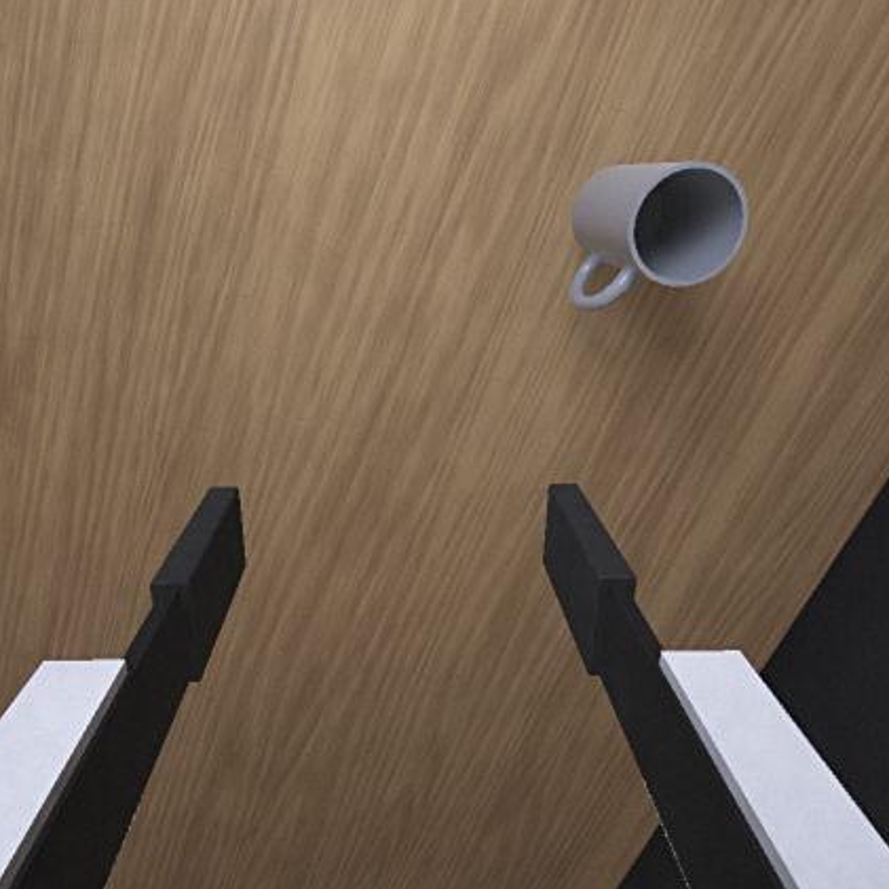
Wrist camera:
[request] am i left of the mug
Answer yes or no.
[reply] yes
[request] Hey, is the spot at pixel column 797, row 387 within 27 cm of your fingertips right now? Answer yes or no.
[reply] no
[request] How far forward is the mug, measured from the fingertips along where the gripper points?
[reply] Counting only the direction the gripper points, the mug is ahead of the jaw tips by 27.0 cm.
[request] How do I get my jaws over to the spot at pixel column 830, row 207? Need all three directions.
[reply] The fingertips will meet the spot at pixel column 830, row 207 after a gripper-frame move of 31.6 cm right, 7.7 cm up and 28.9 cm forward.
[request] Compute the depth of the spot at pixel column 501, row 74 in camera coordinates.
[reply] The distance from the camera to the spot at pixel column 501, row 74 comes out to 38.2 cm.
[request] In the left-right direction, how far is the spot at pixel column 501, row 74 from the fingers?
[reply] The left-right offset of the spot at pixel column 501, row 74 with respect to the end effector is 7.2 cm right.
